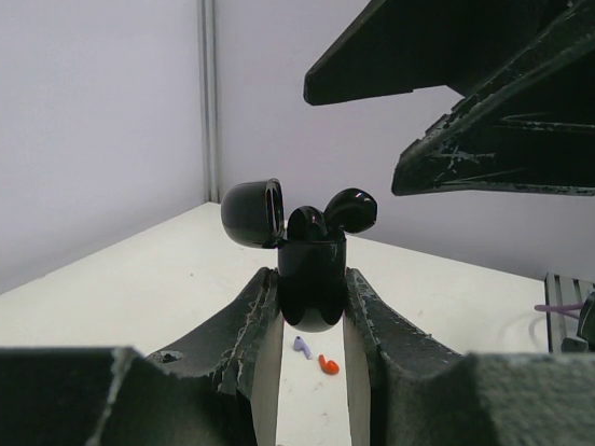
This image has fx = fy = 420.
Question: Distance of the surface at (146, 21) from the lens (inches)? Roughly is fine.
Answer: 29

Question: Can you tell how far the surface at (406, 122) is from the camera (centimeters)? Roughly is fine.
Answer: 76

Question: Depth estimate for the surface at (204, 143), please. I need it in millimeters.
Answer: 951

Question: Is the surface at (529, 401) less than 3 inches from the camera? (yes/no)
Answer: Yes

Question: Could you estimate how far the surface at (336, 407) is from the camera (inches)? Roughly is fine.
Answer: 17

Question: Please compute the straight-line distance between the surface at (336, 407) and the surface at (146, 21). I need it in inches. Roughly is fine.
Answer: 27

